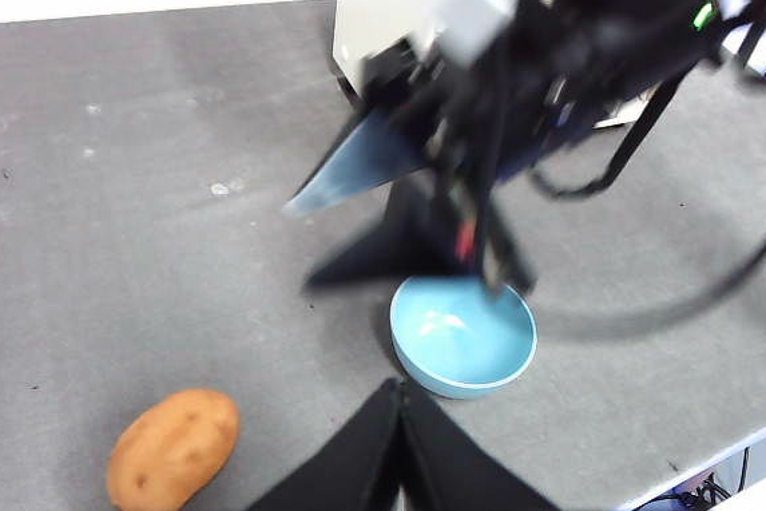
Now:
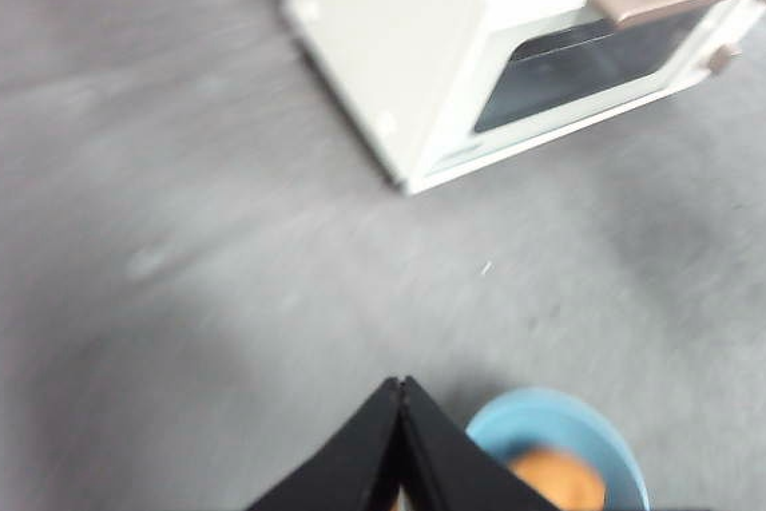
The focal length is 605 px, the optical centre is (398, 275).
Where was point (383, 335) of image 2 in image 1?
hidden
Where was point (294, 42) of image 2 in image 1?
[339, 80]
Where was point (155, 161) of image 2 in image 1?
[232, 141]
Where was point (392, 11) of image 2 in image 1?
[388, 34]
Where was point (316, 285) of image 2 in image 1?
[329, 219]
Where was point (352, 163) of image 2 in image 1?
hidden
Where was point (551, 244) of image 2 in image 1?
[512, 212]
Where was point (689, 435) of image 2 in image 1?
[605, 342]
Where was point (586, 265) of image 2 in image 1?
[538, 228]
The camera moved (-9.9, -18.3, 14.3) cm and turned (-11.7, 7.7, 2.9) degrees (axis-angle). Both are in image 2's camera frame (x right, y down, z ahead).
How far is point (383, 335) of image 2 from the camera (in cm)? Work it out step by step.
In image 1: hidden, so can't triangulate
Estimated depth ~ 43.2 cm
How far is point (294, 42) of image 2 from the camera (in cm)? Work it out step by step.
In image 1: (339, 80)
Lens distortion: small
Without the rotation = (339, 80) rotated by (11.7, -7.7, -2.9) degrees = (231, -70)
Disparity in y = -70 - 42 = -112 px
Pixels from centre = -70 - 275 = -345 px
Depth = (focal length * move down - pixels from centre * move ahead) / disparity = (605 * (-18.3) - (-345) * 14.3) / (-112) = (-11071.5 - (-4933.5)) / (-112) = -6138 / (-112) = 54.8 cm
